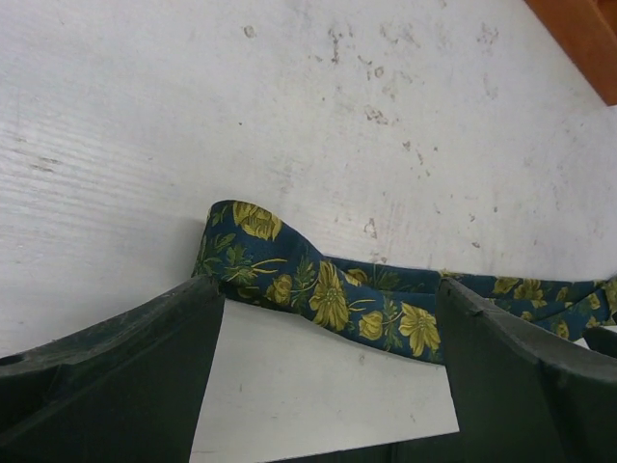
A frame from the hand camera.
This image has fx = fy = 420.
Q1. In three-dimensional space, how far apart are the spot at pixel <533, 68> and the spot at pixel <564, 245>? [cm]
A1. Approx. 19.5 centimetres.

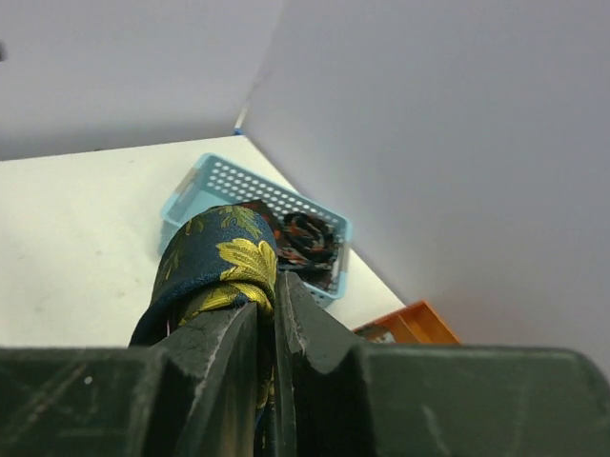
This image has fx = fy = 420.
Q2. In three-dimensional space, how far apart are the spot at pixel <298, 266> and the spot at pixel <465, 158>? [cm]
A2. Approx. 31.6 centimetres.

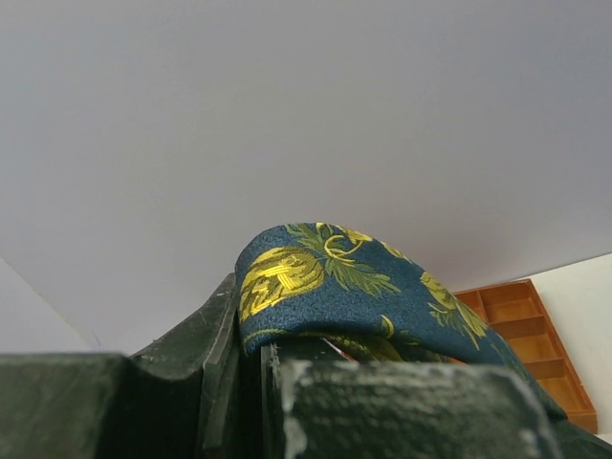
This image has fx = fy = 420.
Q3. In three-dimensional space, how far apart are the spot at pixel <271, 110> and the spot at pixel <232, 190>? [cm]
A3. Approx. 15.7 centimetres.

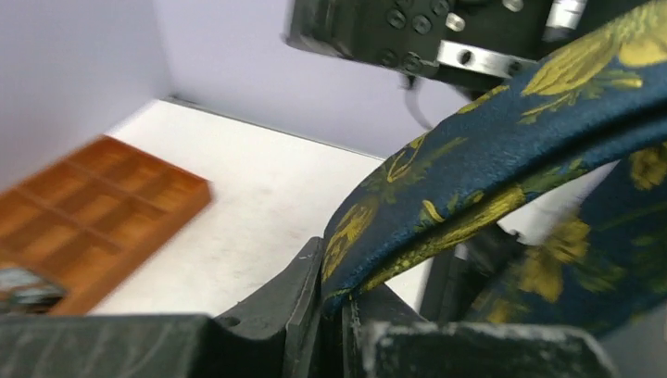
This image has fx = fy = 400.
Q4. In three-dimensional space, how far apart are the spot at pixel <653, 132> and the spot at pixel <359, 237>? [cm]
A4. Approx. 5.6 centimetres.

